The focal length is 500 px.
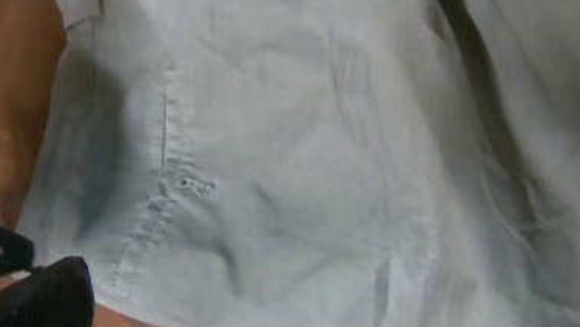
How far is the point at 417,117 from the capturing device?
9.38 inches

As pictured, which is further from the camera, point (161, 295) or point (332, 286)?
point (161, 295)

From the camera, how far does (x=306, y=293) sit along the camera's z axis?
262 millimetres

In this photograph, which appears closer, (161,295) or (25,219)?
(161,295)

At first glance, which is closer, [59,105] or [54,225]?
[54,225]

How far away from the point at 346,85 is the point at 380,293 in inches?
4.25

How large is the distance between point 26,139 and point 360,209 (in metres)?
0.257

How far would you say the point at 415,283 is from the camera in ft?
0.773

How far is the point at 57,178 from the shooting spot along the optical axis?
0.347 metres

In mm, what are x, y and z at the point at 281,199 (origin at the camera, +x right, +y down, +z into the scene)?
(-4, 19, 278)

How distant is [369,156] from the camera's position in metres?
0.257

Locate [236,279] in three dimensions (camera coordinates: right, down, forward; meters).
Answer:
(-0.027, 0.062, 0.279)

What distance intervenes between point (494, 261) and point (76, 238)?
0.807ft

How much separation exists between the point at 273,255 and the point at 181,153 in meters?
0.088

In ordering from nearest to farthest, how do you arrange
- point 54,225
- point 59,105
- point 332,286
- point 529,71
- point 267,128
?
point 529,71 < point 332,286 < point 267,128 < point 54,225 < point 59,105

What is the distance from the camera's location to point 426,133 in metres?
0.235

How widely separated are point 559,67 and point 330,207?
0.431 ft

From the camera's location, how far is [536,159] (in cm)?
22.0

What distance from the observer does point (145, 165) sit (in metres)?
0.323

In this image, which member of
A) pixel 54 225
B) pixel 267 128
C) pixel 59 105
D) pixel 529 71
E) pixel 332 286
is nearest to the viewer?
pixel 529 71

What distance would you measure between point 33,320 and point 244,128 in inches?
8.45

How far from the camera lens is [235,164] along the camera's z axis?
0.965ft

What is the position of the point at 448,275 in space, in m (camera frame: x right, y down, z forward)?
(0.073, 0.051, 0.227)
